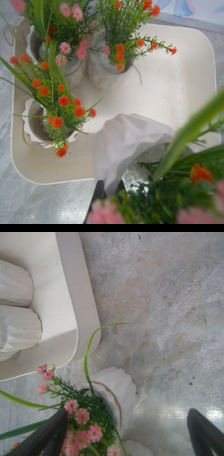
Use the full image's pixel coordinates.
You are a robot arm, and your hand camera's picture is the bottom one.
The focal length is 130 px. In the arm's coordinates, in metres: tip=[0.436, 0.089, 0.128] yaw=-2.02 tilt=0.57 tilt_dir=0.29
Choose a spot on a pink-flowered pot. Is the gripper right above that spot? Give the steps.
Pink-flowered pot: pixel (119, 385)
Spot straight below the gripper: (159, 373)
Offset right in the image: about -0.047 m
Offset up in the image: about -0.008 m
Image right, in the arm's axes = (cos(yaw), sin(yaw)) = (cos(-2.02), sin(-2.02)) = (-0.434, -0.901)
Image up, in the arm's axes = (-sin(yaw), cos(yaw)) = (0.901, -0.434)
Move = offset right * image right + offset up * image up = -0.047 * (-0.434, -0.901) + (-0.008) * (0.901, -0.434) = (0.013, 0.046) m
New position = tip + move = (0.436, 0.089) + (0.013, 0.046) = (0.449, 0.135) m
Distance to move = sqrt(0.013^2 + 0.046^2) = 0.048 m
Lined up (within 0.02 m)? 0.048 >= 0.02, so no
